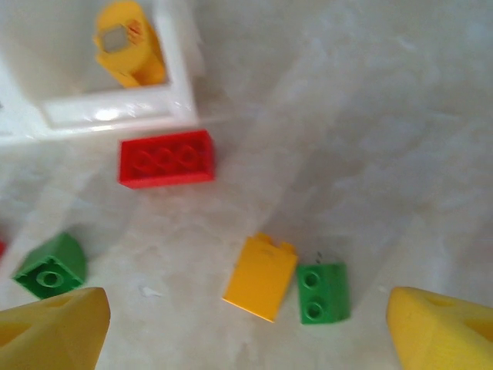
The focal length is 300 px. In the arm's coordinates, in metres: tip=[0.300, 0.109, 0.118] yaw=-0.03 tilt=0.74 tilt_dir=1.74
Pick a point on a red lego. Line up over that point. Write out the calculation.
Red lego: at (177, 158)
Going straight down, the gripper lands at: (272, 288)
Gap right in the picture: about -0.063 m
Gap up in the picture: about 0.084 m
Picture right, in the arm's axes = (cos(yaw), sin(yaw)) = (cos(-0.03), sin(-0.03)) = (1.000, -0.030)
Picture up, in the arm's axes = (-sin(yaw), cos(yaw)) = (0.030, 1.000)
Move = gap right * picture right + gap up * picture up = -0.063 * (1.000, -0.030) + 0.084 * (0.030, 1.000) = (-0.060, 0.086) m
Target = tip + move = (0.300, 0.109) + (-0.060, 0.086) = (0.240, 0.195) m
Length of the move = sqrt((-0.060)^2 + 0.086^2) = 0.105 m
Lined up already (within 0.02 m)? 0.105 >= 0.02, so no
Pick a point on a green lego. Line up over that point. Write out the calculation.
Green lego: at (51, 270)
Going straight down, the gripper lands at: (272, 288)
Gap right in the picture: about -0.146 m
Gap up in the picture: about 0.011 m
Picture right, in the arm's axes = (cos(yaw), sin(yaw)) = (cos(-0.03), sin(-0.03)) = (1.000, -0.030)
Picture up, in the arm's axes = (-sin(yaw), cos(yaw)) = (0.030, 1.000)
Move = gap right * picture right + gap up * picture up = -0.146 * (1.000, -0.030) + 0.011 * (0.030, 1.000) = (-0.146, 0.015) m
Target = tip + move = (0.300, 0.109) + (-0.146, 0.015) = (0.154, 0.124) m
Length of the move = sqrt((-0.146)^2 + 0.015^2) = 0.147 m
Lined up already (within 0.02 m)? 0.147 >= 0.02, so no
